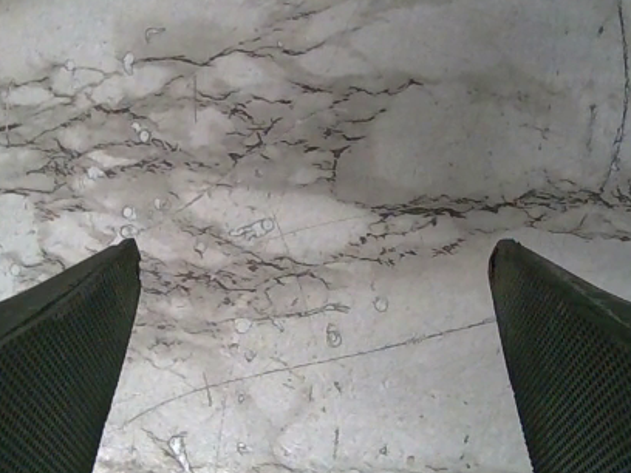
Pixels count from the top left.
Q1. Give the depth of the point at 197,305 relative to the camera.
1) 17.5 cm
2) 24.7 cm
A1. 2) 24.7 cm

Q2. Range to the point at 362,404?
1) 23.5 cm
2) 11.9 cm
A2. 1) 23.5 cm

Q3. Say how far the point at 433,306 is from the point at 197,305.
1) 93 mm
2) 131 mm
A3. 1) 93 mm

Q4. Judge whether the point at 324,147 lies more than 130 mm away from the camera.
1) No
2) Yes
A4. 2) Yes

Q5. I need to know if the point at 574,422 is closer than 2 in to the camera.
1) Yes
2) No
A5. 2) No

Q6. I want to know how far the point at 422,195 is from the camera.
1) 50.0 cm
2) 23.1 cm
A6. 2) 23.1 cm

